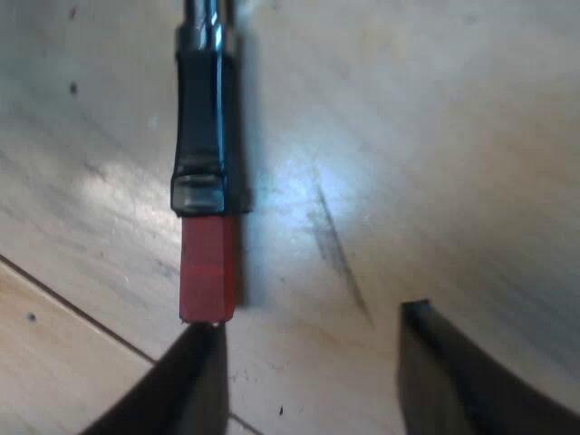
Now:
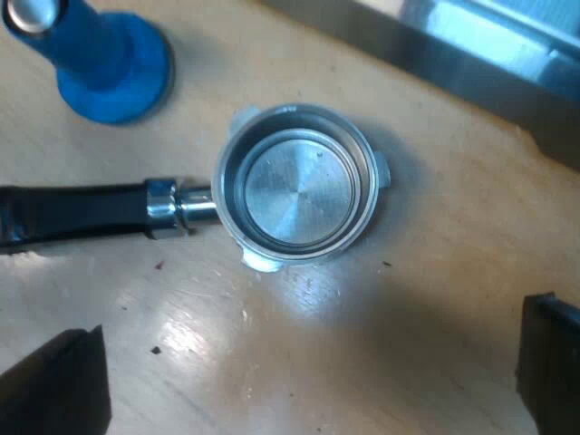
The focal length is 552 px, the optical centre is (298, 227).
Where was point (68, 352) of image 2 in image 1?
on the gripper
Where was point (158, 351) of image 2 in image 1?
[72, 86]
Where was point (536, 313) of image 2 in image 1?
on the gripper
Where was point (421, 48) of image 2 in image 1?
out of view
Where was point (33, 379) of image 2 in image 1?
on the gripper
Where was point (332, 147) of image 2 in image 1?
out of view
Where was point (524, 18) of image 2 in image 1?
out of view
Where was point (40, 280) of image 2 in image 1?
out of view
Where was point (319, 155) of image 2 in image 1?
out of view
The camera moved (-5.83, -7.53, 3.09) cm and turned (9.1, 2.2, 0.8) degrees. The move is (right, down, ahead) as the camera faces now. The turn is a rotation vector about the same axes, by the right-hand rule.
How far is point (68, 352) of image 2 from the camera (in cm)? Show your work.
Match in image 1: it moves with the camera, so can't triangulate
Estimated depth ≈ 9.5 cm
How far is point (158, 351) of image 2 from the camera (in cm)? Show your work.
Match in image 1: (72, 86)
Lens distortion: small
Without the rotation = (72, 86) rotated by (-9.1, -2.2, -0.8) degrees = (52, 178)
Disparity in y = 178 − 351 = -173 px
Pixels from centre = 178 − 227 = -49 px
Depth = (focal length × move down − pixels from centre × move ahead) ÷ disparity = (552 × (-7.53) − (-49) × 3.09) ÷ (-173) = (-4156.56 − (-151.41)) ÷ (-173) = -4005.15 ÷ (-173) = 23.2 cm
